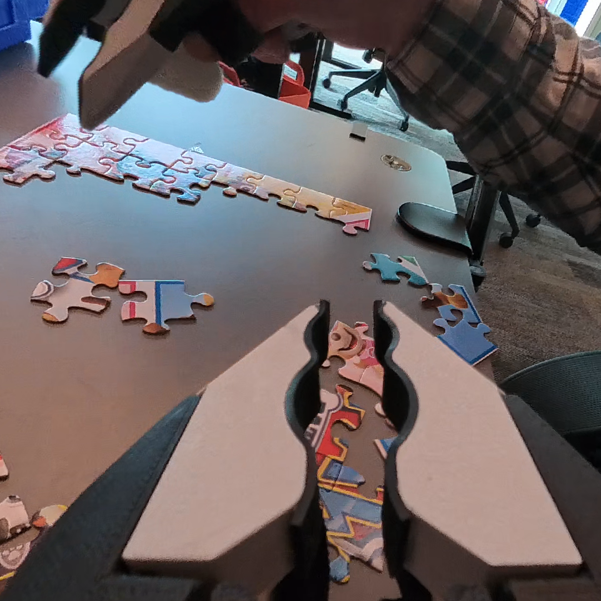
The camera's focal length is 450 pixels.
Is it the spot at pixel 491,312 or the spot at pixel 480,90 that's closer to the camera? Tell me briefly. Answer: The spot at pixel 480,90 is in front.
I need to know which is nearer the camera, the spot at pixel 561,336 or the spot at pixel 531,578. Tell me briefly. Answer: That would be the spot at pixel 531,578.
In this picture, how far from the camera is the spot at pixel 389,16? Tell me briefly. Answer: That's 271 mm.
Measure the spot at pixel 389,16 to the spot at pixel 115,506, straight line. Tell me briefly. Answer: Roughly 288 mm in a straight line.
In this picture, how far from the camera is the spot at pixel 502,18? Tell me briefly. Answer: Somewhere near 267 mm.
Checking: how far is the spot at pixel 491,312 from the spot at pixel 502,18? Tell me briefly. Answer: Just about 1462 mm.
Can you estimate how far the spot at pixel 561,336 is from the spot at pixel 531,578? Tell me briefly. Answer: Close to 1776 mm.
